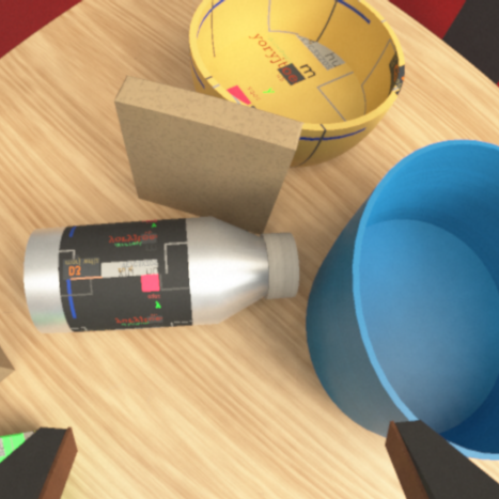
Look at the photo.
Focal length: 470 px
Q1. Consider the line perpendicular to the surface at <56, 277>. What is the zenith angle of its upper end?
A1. about 13°

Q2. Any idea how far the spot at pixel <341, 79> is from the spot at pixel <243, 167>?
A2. about 5 inches

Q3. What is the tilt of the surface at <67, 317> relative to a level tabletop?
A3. about 58°

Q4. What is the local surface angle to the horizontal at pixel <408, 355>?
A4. about 0°

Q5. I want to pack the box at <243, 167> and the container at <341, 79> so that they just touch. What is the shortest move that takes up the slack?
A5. about 1 inch

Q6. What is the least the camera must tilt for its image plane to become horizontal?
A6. about 19°

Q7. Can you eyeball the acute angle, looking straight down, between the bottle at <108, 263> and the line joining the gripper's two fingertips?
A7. about 4°

